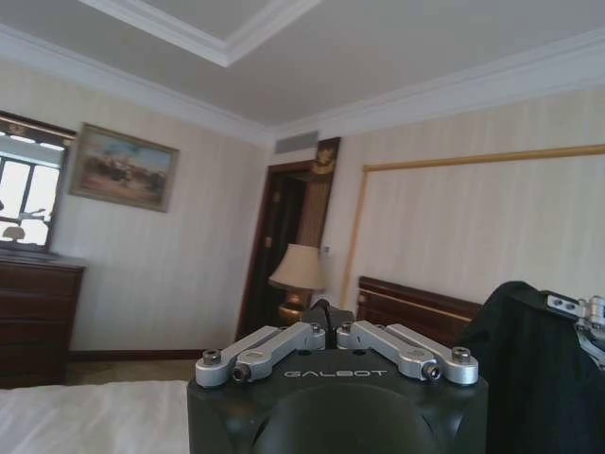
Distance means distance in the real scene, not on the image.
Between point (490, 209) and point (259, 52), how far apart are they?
1.685 metres

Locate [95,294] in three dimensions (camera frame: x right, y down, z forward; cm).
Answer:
(-177.7, 54.0, 316.8)

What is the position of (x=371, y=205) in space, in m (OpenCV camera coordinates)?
(0.477, -0.183, 2.648)

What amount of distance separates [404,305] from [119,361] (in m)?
2.567

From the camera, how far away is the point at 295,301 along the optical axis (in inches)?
109.30

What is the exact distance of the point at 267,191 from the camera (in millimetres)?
3899

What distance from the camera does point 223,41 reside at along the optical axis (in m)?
2.563

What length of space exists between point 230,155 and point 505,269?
277.6cm

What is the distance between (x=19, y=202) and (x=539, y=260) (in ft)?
11.249

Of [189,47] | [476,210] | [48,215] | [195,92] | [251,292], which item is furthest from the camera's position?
[251,292]

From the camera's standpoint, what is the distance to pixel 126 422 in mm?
1249

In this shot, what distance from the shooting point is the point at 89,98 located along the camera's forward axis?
302.4cm

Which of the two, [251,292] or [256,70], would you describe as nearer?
[256,70]

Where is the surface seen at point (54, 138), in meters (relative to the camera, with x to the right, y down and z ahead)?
(-1.936, -0.722, 2.872)

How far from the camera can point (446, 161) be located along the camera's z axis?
2195mm

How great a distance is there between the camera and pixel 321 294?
2.898 metres

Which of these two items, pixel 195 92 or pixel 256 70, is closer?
pixel 256 70

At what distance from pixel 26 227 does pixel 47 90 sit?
107.2 cm

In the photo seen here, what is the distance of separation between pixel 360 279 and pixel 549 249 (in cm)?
112.9

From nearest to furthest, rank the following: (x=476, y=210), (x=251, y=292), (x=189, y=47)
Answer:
(x=476, y=210), (x=189, y=47), (x=251, y=292)

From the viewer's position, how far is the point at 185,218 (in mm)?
3564

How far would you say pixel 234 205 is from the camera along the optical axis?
12.614 feet

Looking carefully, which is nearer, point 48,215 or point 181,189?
point 48,215
